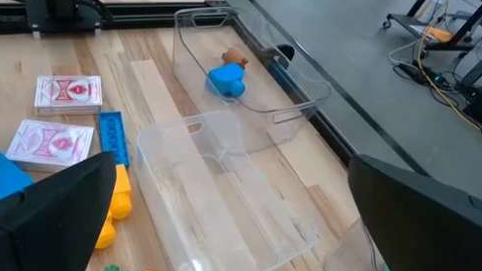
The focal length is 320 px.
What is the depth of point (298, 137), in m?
0.548
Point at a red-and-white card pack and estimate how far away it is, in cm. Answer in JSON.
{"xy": [50, 144], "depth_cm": 40.9}
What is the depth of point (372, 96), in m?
2.320
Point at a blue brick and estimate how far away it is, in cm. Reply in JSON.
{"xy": [110, 119], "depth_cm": 46.5}
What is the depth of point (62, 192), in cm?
7.5
